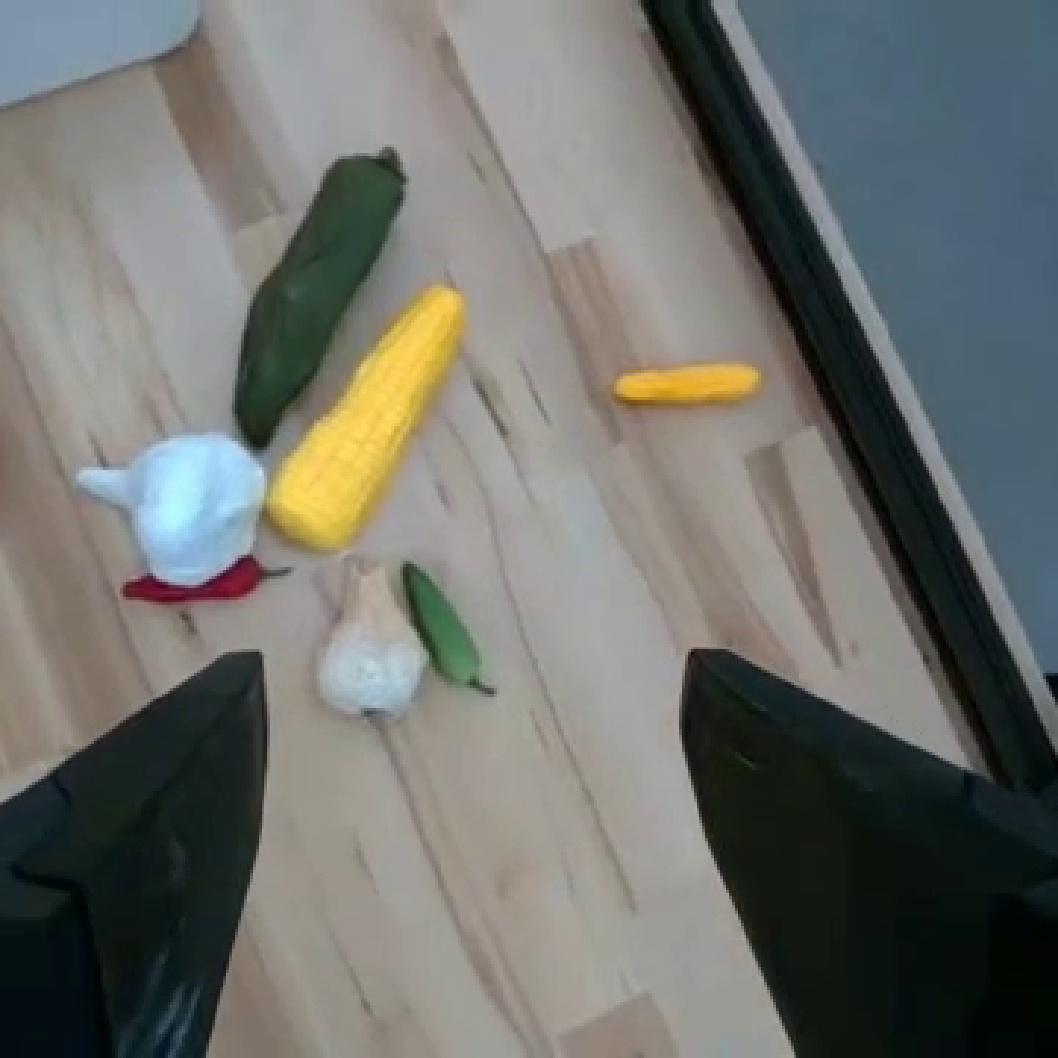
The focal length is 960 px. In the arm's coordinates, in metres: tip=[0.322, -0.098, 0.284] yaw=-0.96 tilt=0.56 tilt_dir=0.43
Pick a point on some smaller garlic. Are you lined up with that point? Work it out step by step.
Smaller garlic: pixel (371, 662)
Going straight down, the gripper lands at: (338, 712)
Error right in the picture ≈ 0.012 m
Error up in the picture ≈ 0.019 m
Picture right, in the arm's axes = (cos(yaw), sin(yaw)) = (cos(-0.96), sin(-0.96)) = (0.574, -0.819)
Picture up, in the arm's axes = (-sin(yaw), cos(yaw)) = (0.819, 0.574)
Move = error right × picture right + error up × picture up = 0.012 × (0.574, -0.819) + 0.019 × (0.819, 0.574) = (0.022, 0.001) m
New position = tip + move = (0.322, -0.098) + (0.022, 0.001) = (0.344, -0.097) m
Distance to move = √(0.022² + 0.001²) = 0.022 m
Lined up (within 0.02 m)? 0.022 ≥ 0.02, so no
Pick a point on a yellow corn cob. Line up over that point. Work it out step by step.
Yellow corn cob: pixel (339, 468)
Going straight down, the gripper lands at: (338, 712)
Error right in the picture ≈ -0.001 m
Error up in the picture ≈ 0.092 m
Picture right, in the arm's axes = (cos(yaw), sin(yaw)) = (cos(-0.96), sin(-0.96)) = (0.574, -0.819)
Picture up, in the arm's axes = (-sin(yaw), cos(yaw)) = (0.819, 0.574)
Move = error right × picture right + error up × picture up = -0.001 × (0.574, -0.819) + 0.092 × (0.819, 0.574) = (0.075, 0.054) m
New position = tip + move = (0.322, -0.098) + (0.075, 0.054) = (0.397, -0.044) m
Distance to move = √(0.075² + 0.054²) = 0.092 m
Lined up already (within 0.02 m)? 0.092 ≥ 0.02, so no
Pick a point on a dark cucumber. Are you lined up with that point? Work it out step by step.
Dark cucumber: pixel (301, 304)
Going straight down, the gripper lands at: (338, 712)
Error right in the picture ≈ -0.017 m
Error up in the picture ≈ 0.160 m
Picture right, in the arm's axes = (cos(yaw), sin(yaw)) = (cos(-0.96), sin(-0.96)) = (0.574, -0.819)
Picture up, in the arm's axes = (-sin(yaw), cos(yaw)) = (0.819, 0.574)
Move = error right × picture right + error up × picture up = -0.017 × (0.574, -0.819) + 0.160 × (0.819, 0.574) = (0.121, 0.106) m
New position = tip + move = (0.322, -0.098) + (0.121, 0.106) = (0.443, 0.008) m
Distance to move = √(0.121² + 0.106²) = 0.161 m
Lined up (within 0.02 m)? 0.161 ≥ 0.02, so no
